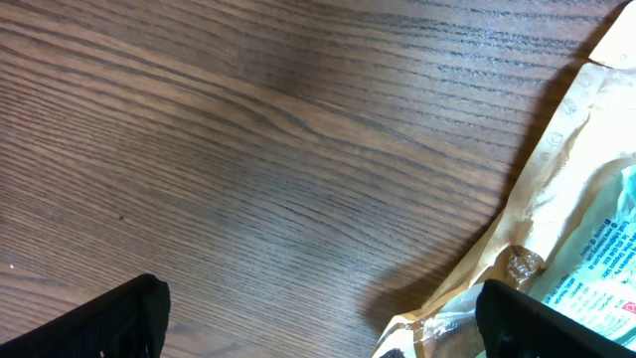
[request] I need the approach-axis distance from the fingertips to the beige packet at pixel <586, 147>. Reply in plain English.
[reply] Projected onto the approach axis, the distance from the fingertips to the beige packet at pixel <586, 147> comes to 1.9 inches.
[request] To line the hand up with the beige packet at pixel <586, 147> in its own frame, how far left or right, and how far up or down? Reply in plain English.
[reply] Aligning the claw with the beige packet at pixel <586, 147> in the tool frame takes 4.2 inches to the right and 1.1 inches up.
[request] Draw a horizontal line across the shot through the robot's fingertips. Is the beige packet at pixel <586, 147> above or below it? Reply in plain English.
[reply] In the shot, the beige packet at pixel <586, 147> is above the robot's fingertips.
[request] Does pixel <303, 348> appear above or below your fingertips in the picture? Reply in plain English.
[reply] In the picture, pixel <303, 348> is below the fingertips.
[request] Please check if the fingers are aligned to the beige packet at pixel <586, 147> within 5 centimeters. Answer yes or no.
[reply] No.
